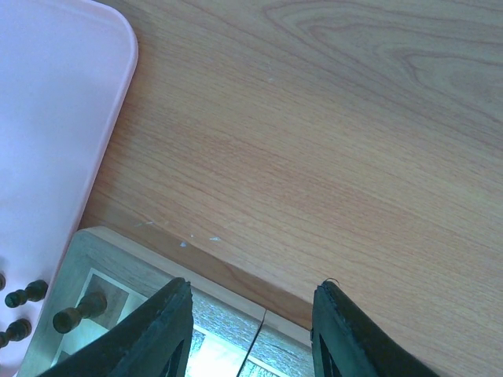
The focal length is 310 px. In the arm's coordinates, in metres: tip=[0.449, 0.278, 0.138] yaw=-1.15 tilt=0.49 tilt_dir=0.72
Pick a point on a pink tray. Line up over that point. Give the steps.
Pink tray: at (68, 53)
Going straight down, the gripper lands at: (283, 239)
Offset right in the picture ≈ -0.166 m
Offset up in the picture ≈ 0.141 m
Picture right, in the arm's axes = (cos(yaw), sin(yaw)) = (cos(-1.15), sin(-1.15)) = (0.408, -0.913)
Picture up, in the arm's axes = (-sin(yaw), cos(yaw)) = (0.913, 0.408)
Move = offset right × picture right + offset up × picture up = -0.166 × (0.408, -0.913) + 0.141 × (0.913, 0.408) = (0.061, 0.209) m
Target = tip + move = (0.449, 0.278) + (0.061, 0.209) = (0.510, 0.487) m
Length of the move = √(0.061² + 0.209²) = 0.218 m
Lined up before moving (within 0.02 m)? 0.218 ≥ 0.02, so no
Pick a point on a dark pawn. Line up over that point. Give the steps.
Dark pawn: at (91, 306)
Going straight down, the gripper lands at: (283, 239)
Offset right in the picture ≈ -0.122 m
Offset up in the picture ≈ -0.043 m
Picture right, in the arm's axes = (cos(yaw), sin(yaw)) = (cos(-1.15), sin(-1.15)) = (0.408, -0.913)
Picture up, in the arm's axes = (-sin(yaw), cos(yaw)) = (0.913, 0.408)
Move = offset right × picture right + offset up × picture up = -0.122 × (0.408, -0.913) + (-0.043) × (0.913, 0.408) = (-0.089, 0.094) m
Target = tip + move = (0.449, 0.278) + (-0.089, 0.094) = (0.360, 0.372) m
Length of the move = √((-0.089)² + 0.094²) = 0.129 m
Lined up before moving (within 0.02 m)? 0.129 ≥ 0.02, so no
